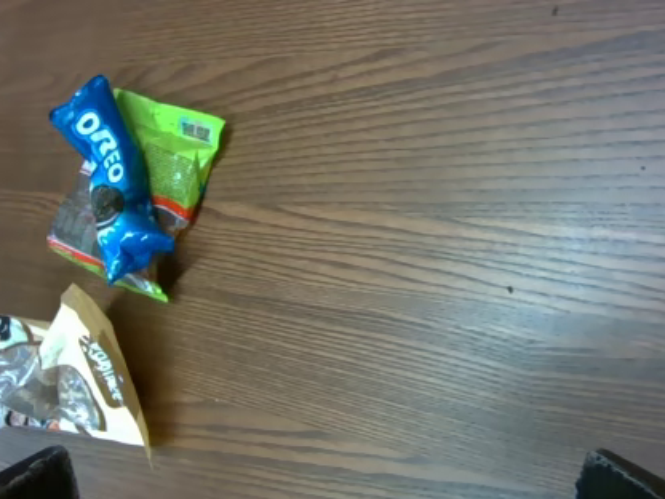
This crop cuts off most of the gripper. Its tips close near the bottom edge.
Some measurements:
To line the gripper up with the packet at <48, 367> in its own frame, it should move 22.8 cm to the left and 16.6 cm down.
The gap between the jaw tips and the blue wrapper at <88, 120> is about 40.1 cm.
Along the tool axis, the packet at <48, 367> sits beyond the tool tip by 28.5 cm.
